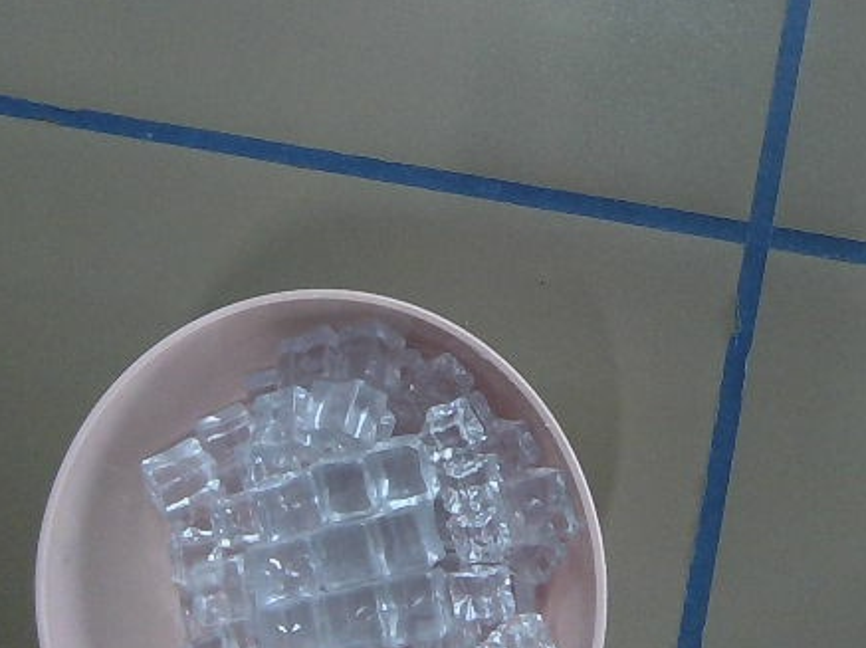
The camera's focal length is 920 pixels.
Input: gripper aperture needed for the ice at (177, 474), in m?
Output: 0.027
